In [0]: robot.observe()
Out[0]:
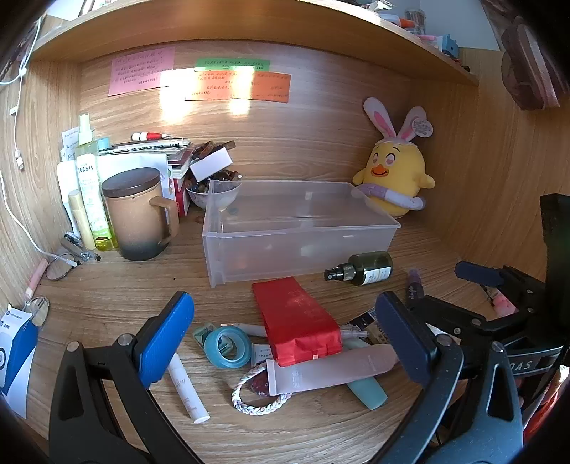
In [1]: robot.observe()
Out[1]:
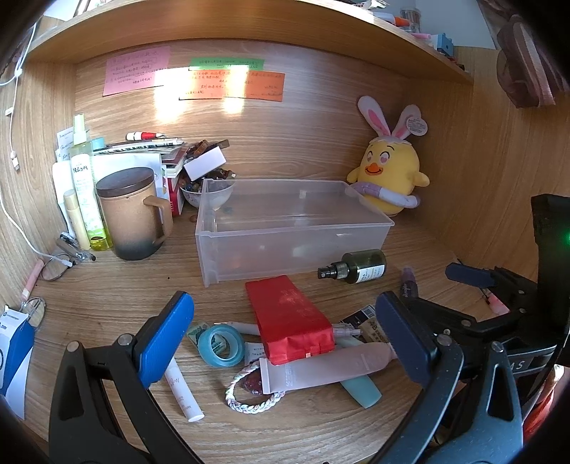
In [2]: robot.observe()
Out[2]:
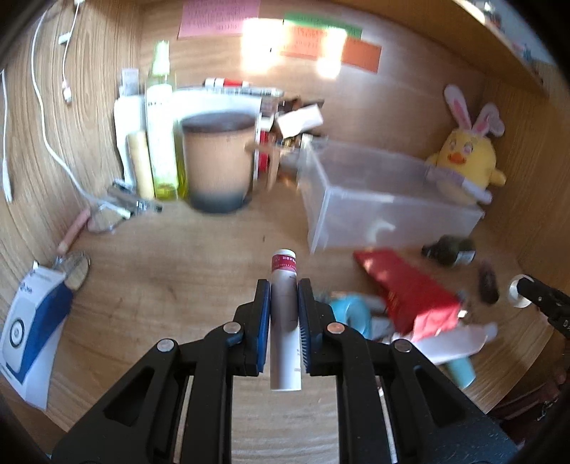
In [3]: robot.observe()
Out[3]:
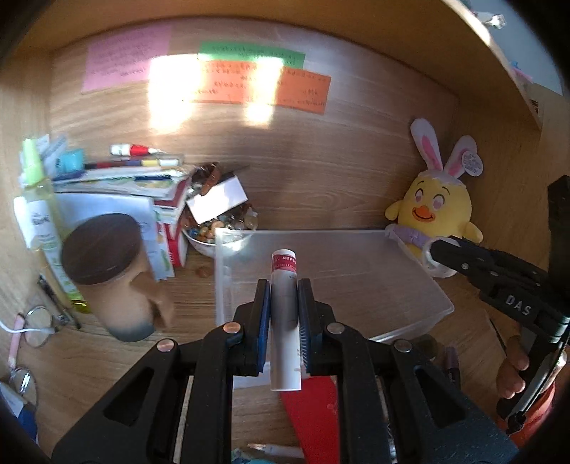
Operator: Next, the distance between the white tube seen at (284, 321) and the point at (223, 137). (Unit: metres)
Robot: 0.273
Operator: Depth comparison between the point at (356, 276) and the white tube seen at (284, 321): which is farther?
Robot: point at (356, 276)
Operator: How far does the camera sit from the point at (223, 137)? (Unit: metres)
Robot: 0.287
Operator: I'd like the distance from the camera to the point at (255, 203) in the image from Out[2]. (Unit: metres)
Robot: 0.293
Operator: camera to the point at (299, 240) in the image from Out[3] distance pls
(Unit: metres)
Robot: 0.276
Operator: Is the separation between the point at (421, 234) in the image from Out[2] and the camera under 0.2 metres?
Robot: no
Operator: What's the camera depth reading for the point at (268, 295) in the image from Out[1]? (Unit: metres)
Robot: 0.223
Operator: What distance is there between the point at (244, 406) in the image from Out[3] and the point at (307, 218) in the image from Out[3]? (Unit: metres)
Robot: 0.322
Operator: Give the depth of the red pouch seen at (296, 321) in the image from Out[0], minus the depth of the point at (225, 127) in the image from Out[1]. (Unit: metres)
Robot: -0.225
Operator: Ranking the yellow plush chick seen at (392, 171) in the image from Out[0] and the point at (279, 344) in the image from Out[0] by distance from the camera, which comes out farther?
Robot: yellow plush chick seen at (392, 171) in the image from Out[0]
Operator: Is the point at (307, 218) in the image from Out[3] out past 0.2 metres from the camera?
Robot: yes
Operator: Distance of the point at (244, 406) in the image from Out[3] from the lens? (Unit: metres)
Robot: 0.153
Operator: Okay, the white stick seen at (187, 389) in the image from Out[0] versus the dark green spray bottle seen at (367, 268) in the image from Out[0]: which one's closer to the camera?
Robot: white stick
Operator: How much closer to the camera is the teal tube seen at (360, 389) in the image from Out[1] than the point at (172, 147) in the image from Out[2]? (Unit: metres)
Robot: 0.088
